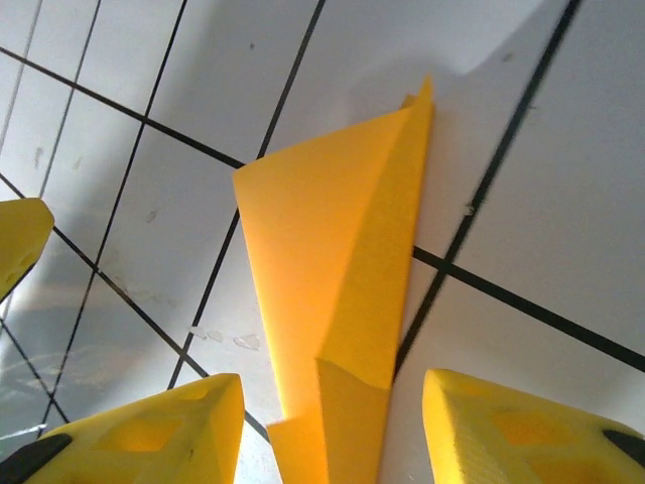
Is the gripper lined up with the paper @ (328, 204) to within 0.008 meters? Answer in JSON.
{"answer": false}
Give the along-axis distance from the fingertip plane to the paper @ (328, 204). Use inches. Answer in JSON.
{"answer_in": 2.9}
